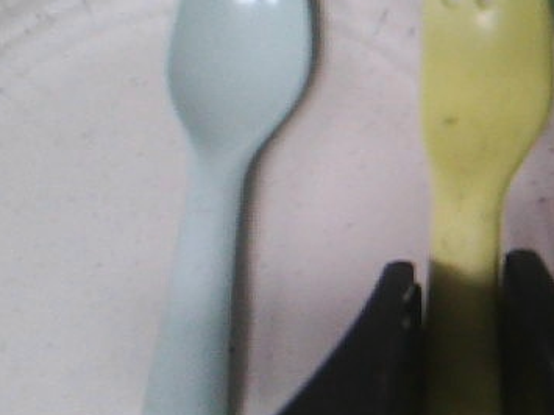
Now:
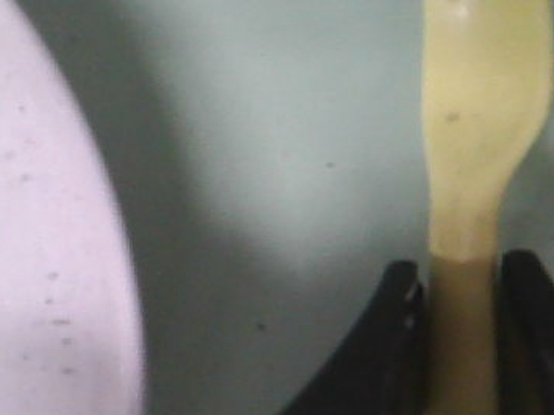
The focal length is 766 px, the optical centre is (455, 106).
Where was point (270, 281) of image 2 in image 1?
out of view
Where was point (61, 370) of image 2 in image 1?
out of view
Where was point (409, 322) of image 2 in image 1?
on the gripper
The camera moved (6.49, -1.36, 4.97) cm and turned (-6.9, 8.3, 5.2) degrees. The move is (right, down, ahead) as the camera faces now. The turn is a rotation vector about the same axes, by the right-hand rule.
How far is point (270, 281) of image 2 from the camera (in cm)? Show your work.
Match in image 1: out of view, so can't triangulate
Depth by eye ≈ 13.5 cm
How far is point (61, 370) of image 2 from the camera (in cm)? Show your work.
Match in image 1: out of view, so can't triangulate
Depth by eye ≈ 12.7 cm
